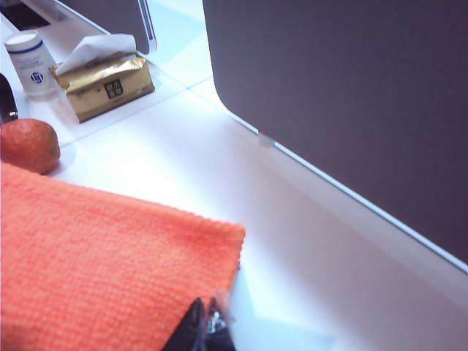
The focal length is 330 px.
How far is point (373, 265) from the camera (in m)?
0.325
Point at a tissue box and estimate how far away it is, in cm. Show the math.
Location: (99, 87)
Opposite edges: (67, 94), (144, 60)
Span in pixels = √((144 - 67)² + (94 - 60)²) = 84 px
Actual span ≈ 13.0 cm
Depth = focal length × actual span / span in pixels = 330 × 13.0 / 84 = 51.1 cm
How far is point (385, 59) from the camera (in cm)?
25.4
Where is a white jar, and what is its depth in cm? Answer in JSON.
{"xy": [31, 58], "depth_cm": 54.0}
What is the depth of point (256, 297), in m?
0.310
